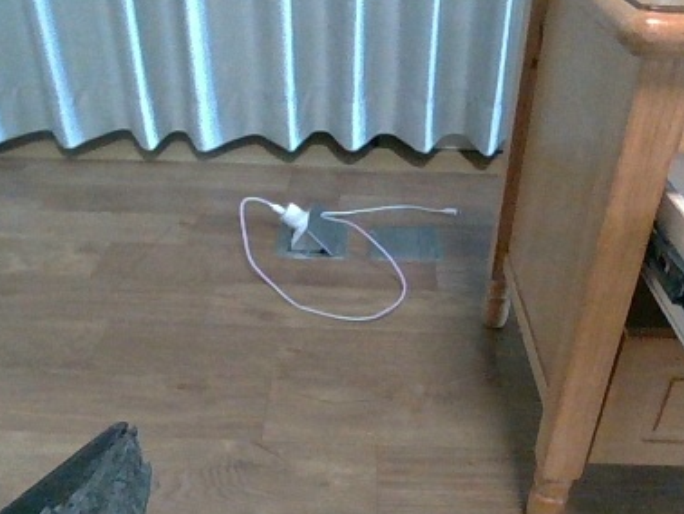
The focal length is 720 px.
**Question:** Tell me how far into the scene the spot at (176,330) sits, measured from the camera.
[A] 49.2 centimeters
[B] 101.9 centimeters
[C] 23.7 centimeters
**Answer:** [B] 101.9 centimeters

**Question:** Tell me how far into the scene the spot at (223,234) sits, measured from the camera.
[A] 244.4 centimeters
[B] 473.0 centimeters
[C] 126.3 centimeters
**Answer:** [C] 126.3 centimeters

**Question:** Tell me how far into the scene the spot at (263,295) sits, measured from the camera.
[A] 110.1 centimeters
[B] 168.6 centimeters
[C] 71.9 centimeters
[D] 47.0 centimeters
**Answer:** [A] 110.1 centimeters

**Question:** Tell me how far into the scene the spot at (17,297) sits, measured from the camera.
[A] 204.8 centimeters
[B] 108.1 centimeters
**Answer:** [B] 108.1 centimeters

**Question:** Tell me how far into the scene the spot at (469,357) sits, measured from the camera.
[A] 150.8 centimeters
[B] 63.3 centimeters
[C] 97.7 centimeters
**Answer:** [C] 97.7 centimeters

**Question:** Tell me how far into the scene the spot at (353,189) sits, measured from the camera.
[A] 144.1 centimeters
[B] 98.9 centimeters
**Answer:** [A] 144.1 centimeters

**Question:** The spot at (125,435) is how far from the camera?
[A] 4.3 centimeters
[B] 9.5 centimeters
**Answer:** [B] 9.5 centimeters

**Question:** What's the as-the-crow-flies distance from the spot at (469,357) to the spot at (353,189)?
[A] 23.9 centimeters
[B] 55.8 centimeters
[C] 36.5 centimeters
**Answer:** [B] 55.8 centimeters

